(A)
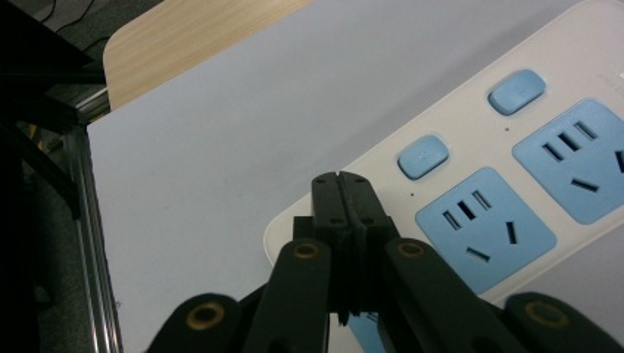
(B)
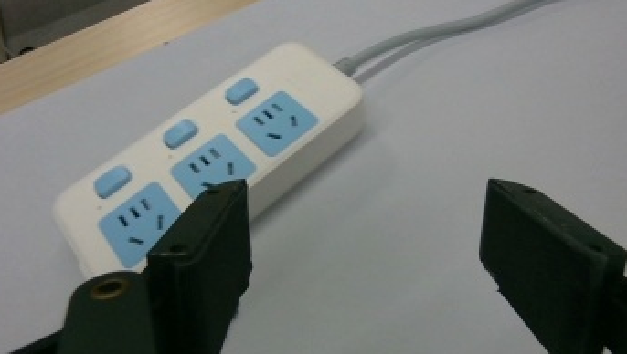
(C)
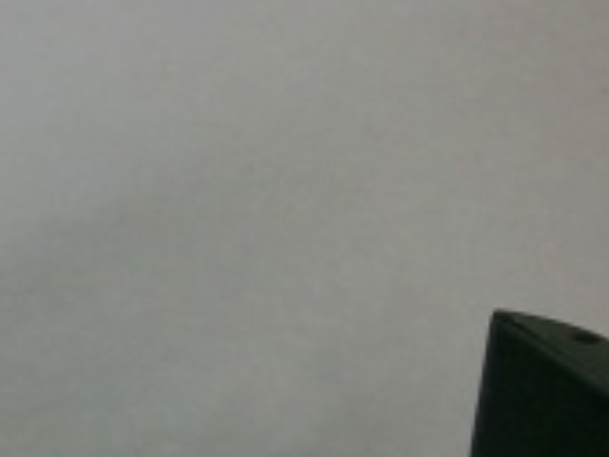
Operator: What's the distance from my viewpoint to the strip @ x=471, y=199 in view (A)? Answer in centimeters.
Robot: Looking through the camera, the strip @ x=471, y=199 in view (A) is about 11.5 cm away.
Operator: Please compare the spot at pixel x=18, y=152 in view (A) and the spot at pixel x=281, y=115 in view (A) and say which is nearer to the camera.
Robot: Between the spot at pixel x=18, y=152 in view (A) and the spot at pixel x=281, y=115 in view (A), the one more in the foreground is the spot at pixel x=281, y=115 in view (A).
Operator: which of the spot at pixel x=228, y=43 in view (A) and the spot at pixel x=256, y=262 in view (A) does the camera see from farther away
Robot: Of the spot at pixel x=228, y=43 in view (A) and the spot at pixel x=256, y=262 in view (A), the one sitting further away is the spot at pixel x=228, y=43 in view (A).
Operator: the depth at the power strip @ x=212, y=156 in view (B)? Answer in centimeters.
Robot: Looking through the camera, the power strip @ x=212, y=156 in view (B) is about 21.0 cm away.
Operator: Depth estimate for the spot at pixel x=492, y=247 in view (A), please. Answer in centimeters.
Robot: Relative to the camera, the spot at pixel x=492, y=247 in view (A) sits at a depth of 11.0 cm.
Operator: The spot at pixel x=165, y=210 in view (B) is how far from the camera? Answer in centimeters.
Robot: The range from the camera to the spot at pixel x=165, y=210 in view (B) is 19.7 cm.
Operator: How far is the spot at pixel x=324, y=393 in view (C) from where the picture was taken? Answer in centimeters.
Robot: The range from the camera to the spot at pixel x=324, y=393 in view (C) is 14.4 cm.
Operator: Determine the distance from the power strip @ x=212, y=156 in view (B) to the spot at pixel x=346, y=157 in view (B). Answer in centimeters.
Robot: Measured point to point, the power strip @ x=212, y=156 in view (B) and the spot at pixel x=346, y=157 in view (B) are 7.6 cm apart.
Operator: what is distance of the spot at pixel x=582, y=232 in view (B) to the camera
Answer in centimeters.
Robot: Seen from the camera, the spot at pixel x=582, y=232 in view (B) lies at a depth of 7.1 cm.
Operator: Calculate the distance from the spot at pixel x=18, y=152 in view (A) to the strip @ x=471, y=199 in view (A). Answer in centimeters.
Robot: The distance separating the spot at pixel x=18, y=152 in view (A) and the strip @ x=471, y=199 in view (A) is roughly 131.9 cm.
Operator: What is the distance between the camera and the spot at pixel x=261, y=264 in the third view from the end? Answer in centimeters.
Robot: The spot at pixel x=261, y=264 in the third view from the end lies at roughly 16.3 cm from the camera.
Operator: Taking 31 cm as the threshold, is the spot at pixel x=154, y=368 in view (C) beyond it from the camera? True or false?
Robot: False.
